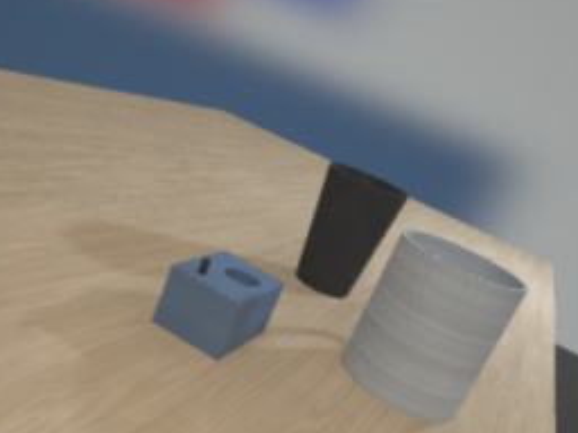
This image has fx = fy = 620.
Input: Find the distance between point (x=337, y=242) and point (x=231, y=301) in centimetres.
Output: approx. 21 centimeters
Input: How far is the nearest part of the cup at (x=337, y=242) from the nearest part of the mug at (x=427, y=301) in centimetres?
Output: approx. 5 centimeters
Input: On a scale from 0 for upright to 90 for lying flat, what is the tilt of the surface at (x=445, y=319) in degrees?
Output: approx. 0 deg
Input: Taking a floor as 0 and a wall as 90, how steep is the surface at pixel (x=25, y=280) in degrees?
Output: approx. 0 deg
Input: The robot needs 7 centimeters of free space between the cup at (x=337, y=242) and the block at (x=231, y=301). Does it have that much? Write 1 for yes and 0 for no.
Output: 1
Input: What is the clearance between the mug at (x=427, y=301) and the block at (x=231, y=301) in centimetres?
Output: approx. 6 centimeters
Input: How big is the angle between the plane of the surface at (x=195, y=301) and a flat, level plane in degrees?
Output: approx. 90 deg
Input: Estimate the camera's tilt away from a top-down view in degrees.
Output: approx. 77 deg
